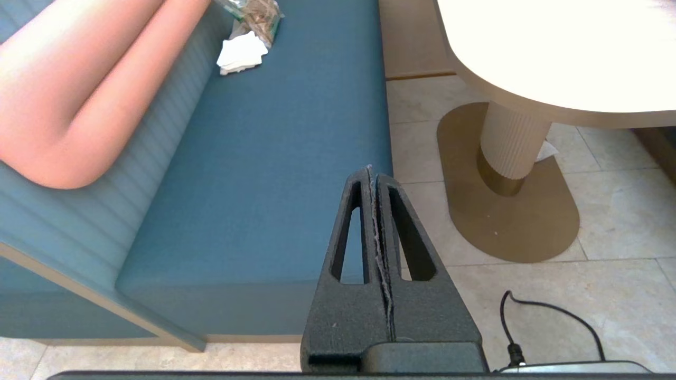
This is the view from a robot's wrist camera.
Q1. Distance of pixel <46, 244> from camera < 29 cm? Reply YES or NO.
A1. NO.

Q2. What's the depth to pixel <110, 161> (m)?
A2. 0.620

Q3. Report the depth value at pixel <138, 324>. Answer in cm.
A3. 80.5

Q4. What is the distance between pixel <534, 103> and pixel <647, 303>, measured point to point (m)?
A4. 1.018

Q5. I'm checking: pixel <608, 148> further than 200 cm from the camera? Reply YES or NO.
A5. NO.

